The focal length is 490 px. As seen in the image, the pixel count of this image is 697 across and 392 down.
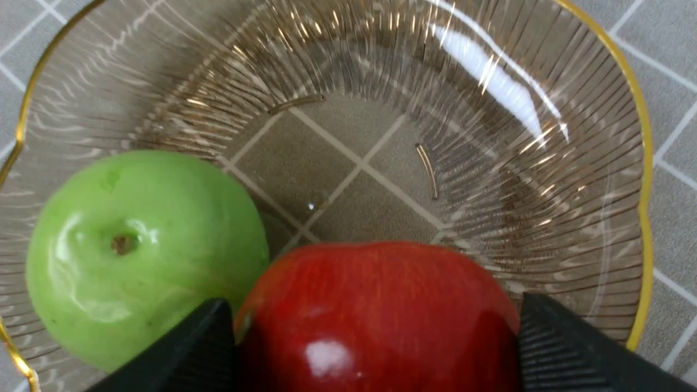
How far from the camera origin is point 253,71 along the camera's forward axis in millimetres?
256

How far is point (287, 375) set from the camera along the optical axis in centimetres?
9.9

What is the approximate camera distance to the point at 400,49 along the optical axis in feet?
0.808

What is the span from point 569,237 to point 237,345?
139 millimetres

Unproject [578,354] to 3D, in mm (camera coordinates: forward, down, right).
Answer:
(89, 27, 39)

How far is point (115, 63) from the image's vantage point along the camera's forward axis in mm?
238

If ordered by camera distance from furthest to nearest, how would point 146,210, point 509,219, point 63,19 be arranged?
point 63,19 → point 509,219 → point 146,210

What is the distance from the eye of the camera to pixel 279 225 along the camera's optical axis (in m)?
0.227

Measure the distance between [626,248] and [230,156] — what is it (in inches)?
6.96

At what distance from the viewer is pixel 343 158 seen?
23.5 cm

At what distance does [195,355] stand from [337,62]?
188 mm

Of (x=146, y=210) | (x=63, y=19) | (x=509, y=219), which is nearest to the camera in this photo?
(x=146, y=210)

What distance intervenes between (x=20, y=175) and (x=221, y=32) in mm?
115

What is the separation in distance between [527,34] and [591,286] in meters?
0.108

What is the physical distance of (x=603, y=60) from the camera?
19.5 centimetres

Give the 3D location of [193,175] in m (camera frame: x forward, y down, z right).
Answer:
(0.170, -0.010, -0.057)

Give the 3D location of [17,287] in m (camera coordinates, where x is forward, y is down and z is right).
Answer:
(0.193, 0.032, -0.133)

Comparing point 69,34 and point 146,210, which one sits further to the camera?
point 69,34

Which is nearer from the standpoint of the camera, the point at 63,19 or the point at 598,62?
the point at 598,62

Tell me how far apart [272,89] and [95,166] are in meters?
0.103

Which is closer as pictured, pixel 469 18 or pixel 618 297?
pixel 618 297

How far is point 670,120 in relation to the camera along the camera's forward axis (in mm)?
223

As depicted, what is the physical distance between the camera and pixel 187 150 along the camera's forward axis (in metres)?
0.248
